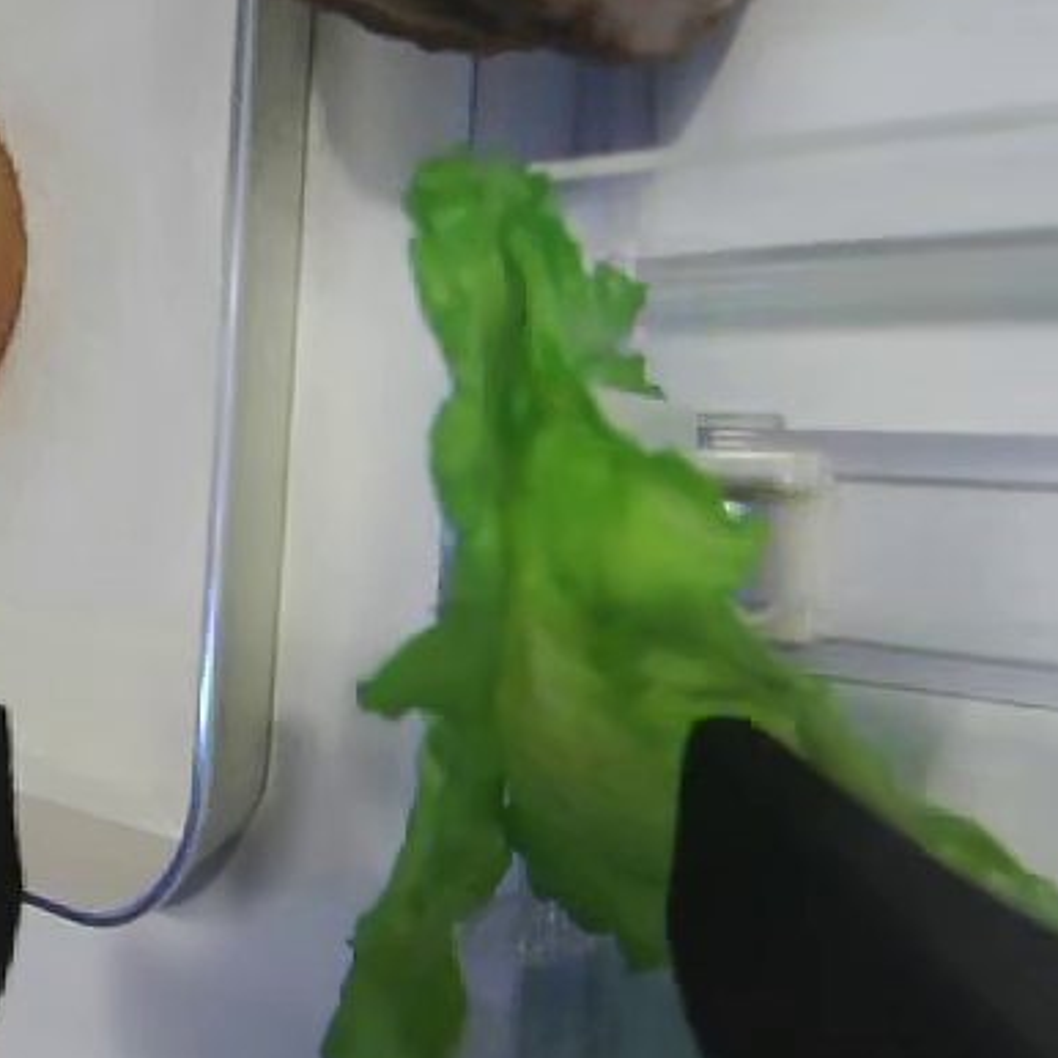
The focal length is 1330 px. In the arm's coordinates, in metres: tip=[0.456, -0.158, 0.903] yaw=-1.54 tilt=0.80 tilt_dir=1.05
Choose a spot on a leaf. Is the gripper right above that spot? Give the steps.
Leaf: at (576, 549)
Spot straight below the gripper: (514, 744)
Error right in the image ≈ 0.019 m
Error up in the image ≈ 0.021 m
Image right, in the arm's axes = (cos(yaw), sin(yaw)) = (cos(-1.54), sin(-1.54)) = (0.031, -1.000)
Image up, in the arm's axes = (-sin(yaw), cos(yaw)) = (1.000, 0.031)
Move = error right * image right + error up * image up = 0.019 * (0.031, -1.000) + 0.021 * (1.000, 0.031) = (0.022, -0.018) m
New position = tip + move = (0.456, -0.158) + (0.022, -0.018) = (0.478, -0.176) m
Length of the move = sqrt(0.022^2 + (-0.018)^2) = 0.028 m
Lined up (within 0.02 m)? 0.028 >= 0.02, so no
